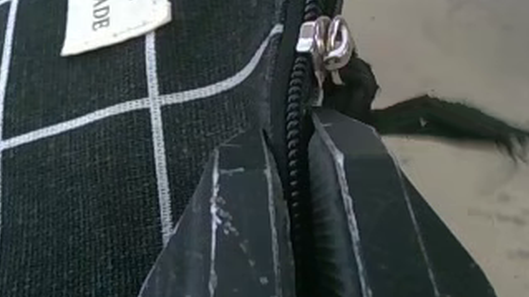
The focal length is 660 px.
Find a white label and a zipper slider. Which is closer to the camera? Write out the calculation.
White label: at (116, 2), depth ≈ 13.3 cm
Zipper slider: at (325, 38), depth ≈ 10.2 cm
Depths: 10.2 < 13.3
Closer to the camera: zipper slider
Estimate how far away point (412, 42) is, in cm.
19.7
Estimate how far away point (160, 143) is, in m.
0.112
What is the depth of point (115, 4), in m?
0.133
